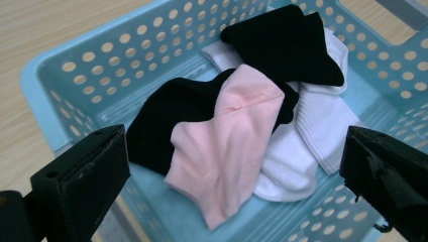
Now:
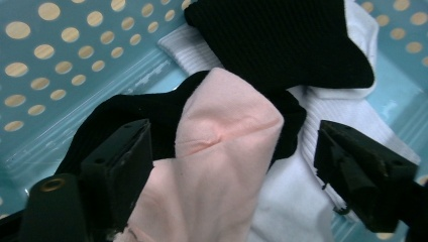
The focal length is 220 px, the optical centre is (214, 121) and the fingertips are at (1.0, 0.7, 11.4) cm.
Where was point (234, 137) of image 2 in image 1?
[253, 104]
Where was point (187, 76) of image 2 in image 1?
[220, 72]
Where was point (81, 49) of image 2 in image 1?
[161, 46]
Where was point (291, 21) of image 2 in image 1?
[290, 41]
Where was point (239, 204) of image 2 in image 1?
[254, 146]
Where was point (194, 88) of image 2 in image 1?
[227, 77]
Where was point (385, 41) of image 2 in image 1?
[353, 61]
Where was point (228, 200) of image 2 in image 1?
[248, 143]
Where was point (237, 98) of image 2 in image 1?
[256, 81]
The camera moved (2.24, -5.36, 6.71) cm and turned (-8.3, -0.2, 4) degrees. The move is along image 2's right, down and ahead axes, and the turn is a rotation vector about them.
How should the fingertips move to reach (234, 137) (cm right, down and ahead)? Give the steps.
In image 1: (253, 104)
Lens distortion: small
With the camera's turn undone = (253, 104) rotated by (8.3, 0.2, -4) degrees = (252, 69)
Disparity in y = 69 - 137 = -68 px
Pixels from centre = 69 - 121 = -52 px
Depth = (focal length × move down - pixels from centre × move ahead) / disparity = (220 × (-5.36) - (-52) × 6.71) / (-68) = (-1179.2 - (-348.92)) / (-68) = -830.28 / (-68) = 12.2 cm
Right of the camera = (x - centre x) × depth / focal length = (234 - 214) × 12.2 / 220 = 1.1 cm
Down from the camera = (y - centre y) × depth / focal length = (137 - 121) × 12.2 / 220 = 0.9 cm
Offset = (right, down, depth) - fingertips = (1.1, 0.9, 12.2) - (1.0, 0.7, 11.4) = (0.1, 0.2, 0.8) cm
Would closing now pinch that exact spot? maybe
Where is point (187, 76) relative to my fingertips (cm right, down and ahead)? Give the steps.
In image 1: (220, 72)
Lens distortion: small
With the camera's turn undone = (220, 72) rotated by (8.3, 0.2, -4) degrees = (216, 37)
Disparity in y = 37 - 76 = -39 px
Pixels from centre = 37 - 121 = -84 px
Depth = (focal length × move down - pixels from centre × move ahead) / disparity = (220 × (-5.36) - (-84) × 6.71) / (-39) = (-1179.2 - (-563.64)) / (-39) = -615.56 / (-39) = 15.8 cm
Right of the camera = (x - centre x) × depth / focal length = (187 - 214) × 15.8 / 220 = -1.9 cm
Down from the camera = (y - centre y) × depth / focal length = (76 - 121) × 15.8 / 220 = -3.2 cm
Offset = (right, down, depth) - fingertips = (-1.9, -3.2, 15.8) - (1.0, 0.7, 11.4) = (-2.9, -3.9, 4.4) cm
Would closing now pinch that exact spot? no
